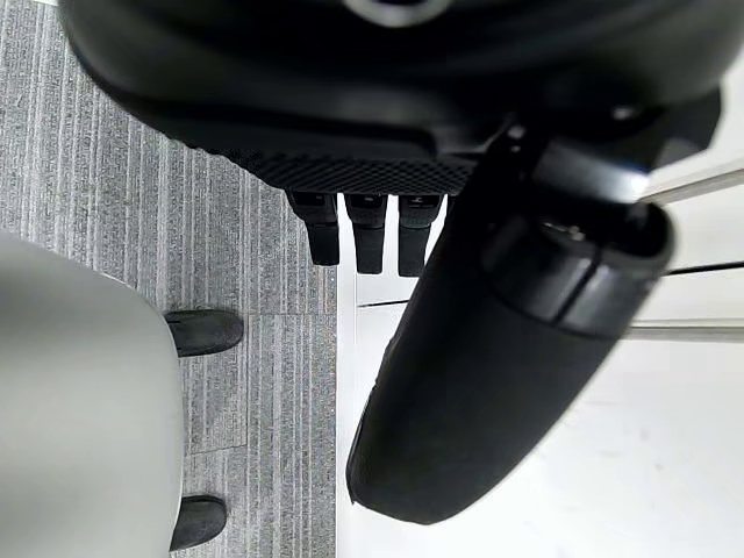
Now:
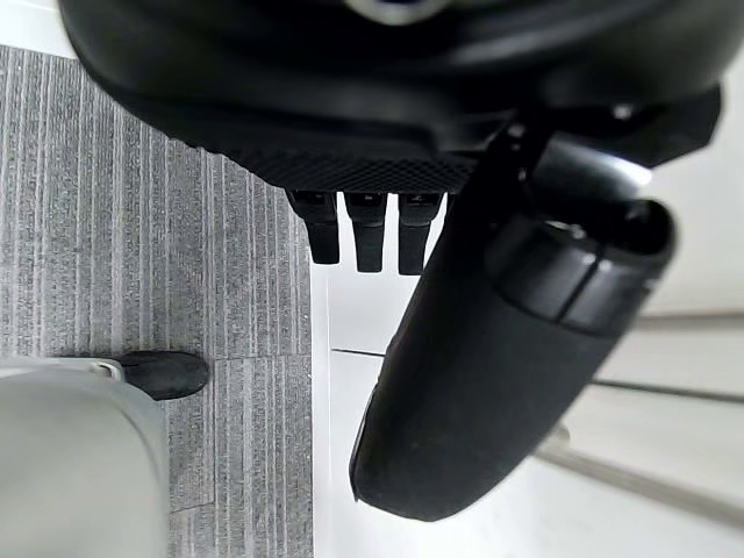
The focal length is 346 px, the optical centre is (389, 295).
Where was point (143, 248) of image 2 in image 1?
[186, 205]
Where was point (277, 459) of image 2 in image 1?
[304, 410]
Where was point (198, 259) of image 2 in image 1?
[235, 219]
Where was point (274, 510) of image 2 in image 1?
[301, 457]
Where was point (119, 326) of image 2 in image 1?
[163, 276]
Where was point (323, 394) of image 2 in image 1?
[349, 350]
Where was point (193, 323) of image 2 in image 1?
[230, 278]
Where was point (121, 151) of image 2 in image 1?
hidden
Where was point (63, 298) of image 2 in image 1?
[113, 247]
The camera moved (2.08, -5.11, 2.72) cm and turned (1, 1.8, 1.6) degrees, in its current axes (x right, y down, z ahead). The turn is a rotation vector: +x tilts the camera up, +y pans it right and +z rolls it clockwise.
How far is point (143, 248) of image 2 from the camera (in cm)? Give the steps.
Same point in image 1: (186, 205)
Lens distortion: small
With the camera's turn undone = (186, 205) rotated by (-1, -1.8, -1.6) degrees = (170, 216)
Shift in y = 216 − 248 = -32 px
Pixels from centre = 216 − 295 = -79 px
Depth = (focal length × move down − pixels from centre × move ahead) ÷ shift = (346 × (-5.11) − (-79) × 2.72) ÷ (-32) = (-1768.06 − (-214.88)) ÷ (-32) = -1553.18 ÷ (-32) = 48.5 cm
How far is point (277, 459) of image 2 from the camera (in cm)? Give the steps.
Same point in image 1: (304, 410)
Lens distortion: small
With the camera's turn undone = (304, 410) rotated by (-1, -1.8, -1.6) degrees = (295, 420)
Shift in y = 420 − 459 = -39 px
Pixels from centre = 420 − 295 = 125 px
Depth = (focal length × move down − pixels from centre × move ahead) ÷ shift = (346 × (-5.11) − 125 × 2.72) ÷ (-39) = (-1768.06 − 340) ÷ (-39) = -2108.06 ÷ (-39) = 54.1 cm
